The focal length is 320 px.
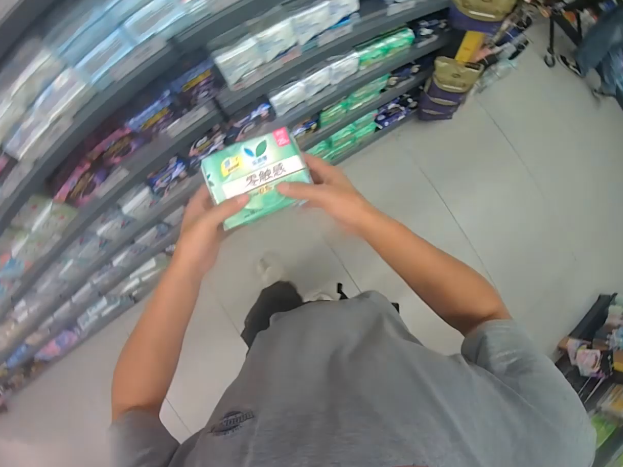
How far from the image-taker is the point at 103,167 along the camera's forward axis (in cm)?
63.5

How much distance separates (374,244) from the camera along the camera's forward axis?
417 mm

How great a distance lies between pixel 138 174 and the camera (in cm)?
67.6

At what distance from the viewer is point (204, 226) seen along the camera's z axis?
1.226 feet

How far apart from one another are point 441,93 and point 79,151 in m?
1.27

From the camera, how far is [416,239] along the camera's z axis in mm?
398

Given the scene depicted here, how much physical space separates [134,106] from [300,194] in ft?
1.42

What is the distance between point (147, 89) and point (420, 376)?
0.67 meters

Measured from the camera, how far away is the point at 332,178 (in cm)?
42.1

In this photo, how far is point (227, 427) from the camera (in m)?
0.24

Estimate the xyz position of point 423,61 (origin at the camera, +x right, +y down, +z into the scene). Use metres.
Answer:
(0.450, -0.679, 1.060)

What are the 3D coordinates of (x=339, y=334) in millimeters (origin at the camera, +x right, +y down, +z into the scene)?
(37, 127, 384)

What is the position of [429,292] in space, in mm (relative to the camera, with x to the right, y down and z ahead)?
(157, 77, 394)

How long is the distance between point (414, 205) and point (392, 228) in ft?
3.91

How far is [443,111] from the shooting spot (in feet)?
4.20

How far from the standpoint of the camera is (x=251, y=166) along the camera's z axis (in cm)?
39.8

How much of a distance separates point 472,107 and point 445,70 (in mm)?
412

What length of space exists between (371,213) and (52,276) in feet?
3.37
